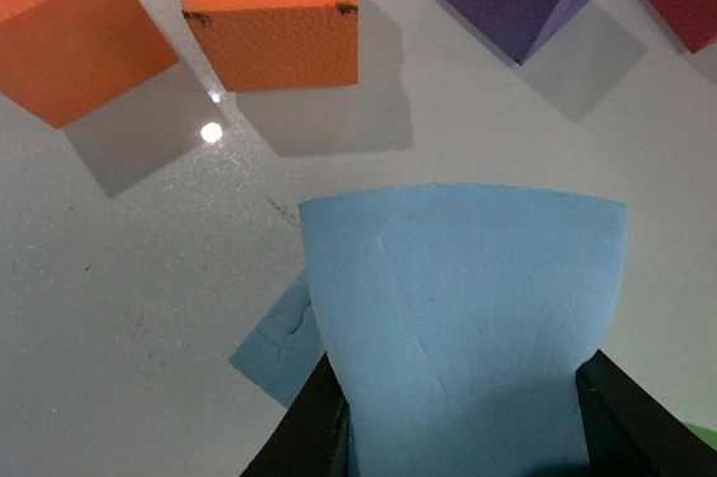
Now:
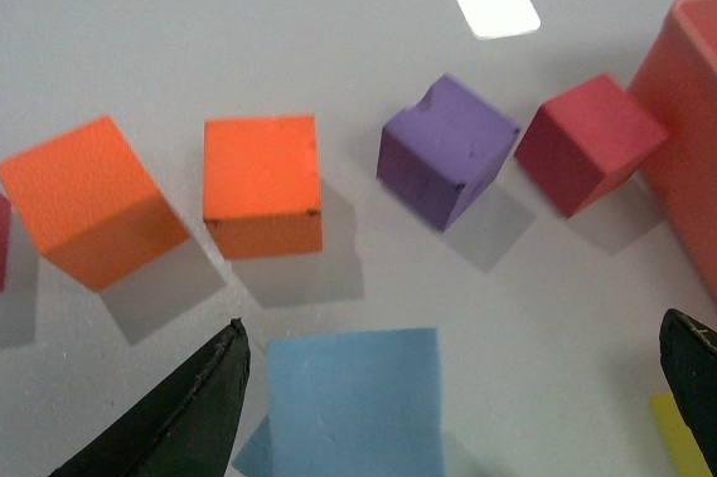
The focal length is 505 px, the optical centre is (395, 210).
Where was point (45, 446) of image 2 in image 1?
[7, 316]
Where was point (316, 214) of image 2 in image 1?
[351, 12]
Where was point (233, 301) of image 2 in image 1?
[241, 147]
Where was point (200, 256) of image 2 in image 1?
[195, 86]
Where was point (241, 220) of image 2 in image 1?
[240, 18]
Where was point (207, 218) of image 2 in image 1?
[188, 10]
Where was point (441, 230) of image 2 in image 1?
[518, 63]
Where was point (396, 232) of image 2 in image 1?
[457, 63]
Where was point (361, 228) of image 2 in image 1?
[409, 56]
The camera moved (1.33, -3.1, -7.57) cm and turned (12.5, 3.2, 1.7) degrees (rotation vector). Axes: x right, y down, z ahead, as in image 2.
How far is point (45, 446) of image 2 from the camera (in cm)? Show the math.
Match in image 1: (7, 316)
Lens distortion: small
With the camera's turn undone = (7, 316) rotated by (-12.5, -3.2, -1.7) degrees = (-68, 461)
Disparity in x = -68 - 45 = -113 px
Pixels from centre = -68 - 395 = -463 px
Depth = (focal length * move right - pixels from centre * move ahead) / disparity = (505 * 1.33 - (-463) * (-7.57)) / (-113) = (671.65 - 3504.91) / (-113) = -2833.26 / (-113) = 25.1 cm
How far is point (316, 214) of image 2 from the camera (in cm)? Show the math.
Match in image 1: (351, 12)
Lens distortion: small
With the camera's turn undone = (351, 12) rotated by (-12.5, -3.2, -1.7) degrees = (322, 132)
Disparity in y = 132 - 214 = -82 px
Pixels from centre = 132 - 210 = -78 px
Depth = (focal length * move down - pixels from centre * move ahead) / disparity = (505 * (-3.1) - (-78) * (-7.57)) / (-82) = (-1565.5 - 590.46) / (-82) = -2155.96 / (-82) = 26.3 cm
